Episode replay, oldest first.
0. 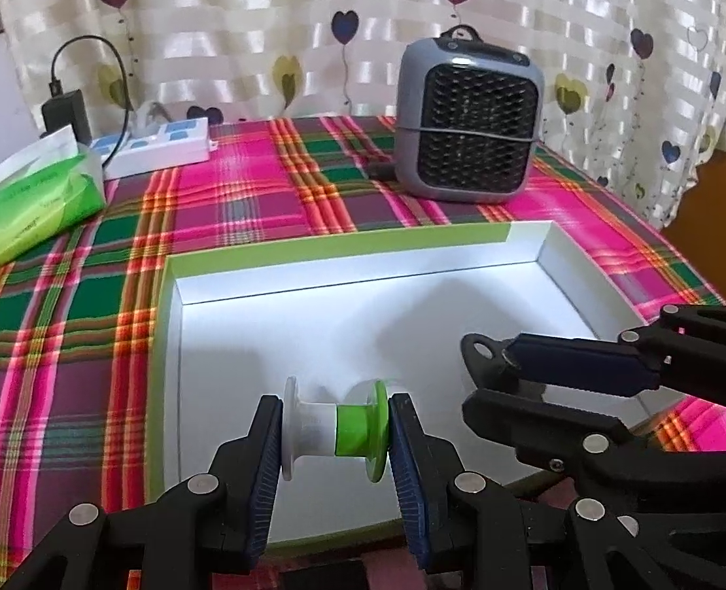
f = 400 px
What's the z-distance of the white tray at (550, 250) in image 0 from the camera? Approximately 0.25 meters.
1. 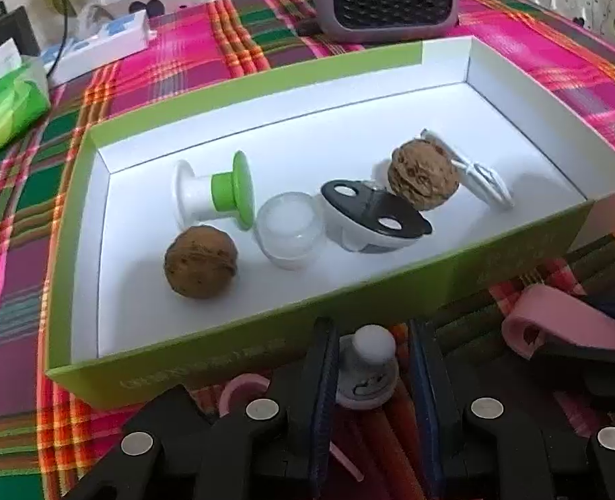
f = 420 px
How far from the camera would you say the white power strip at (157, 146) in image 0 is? Approximately 0.33 meters.
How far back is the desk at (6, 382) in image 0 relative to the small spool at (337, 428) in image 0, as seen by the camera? Approximately 0.04 meters.
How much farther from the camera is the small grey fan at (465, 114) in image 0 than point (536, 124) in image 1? 0.08 meters.
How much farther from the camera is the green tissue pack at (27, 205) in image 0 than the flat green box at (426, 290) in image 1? 0.09 meters.
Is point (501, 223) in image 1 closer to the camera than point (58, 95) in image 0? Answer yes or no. Yes.
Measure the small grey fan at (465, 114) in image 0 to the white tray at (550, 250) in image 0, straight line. Approximately 0.12 meters.
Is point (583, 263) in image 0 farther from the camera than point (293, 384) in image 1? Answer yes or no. Yes.
